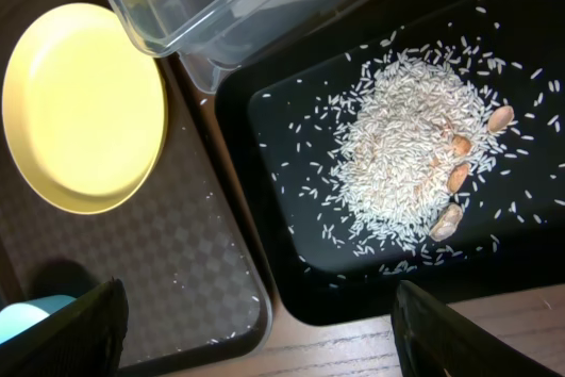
Is the black tray near (546, 37) to your left, gripper-wise? Answer: no
fingertips to the black tray near (546, 37), forward component along the gripper's pointing direction only? In cm, please. Number only. Answer: 15.6
Move the end effector until it points at the yellow plate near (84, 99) — how far in each direction, sideways and vertical? In cm, please. Number only. Count right and up as positive. Answer: [-16.3, 0.9]
How deep is the yellow plate relative to the fingertips, in the gripper's pointing direction? In cm, please. Number only. Answer: 25.4
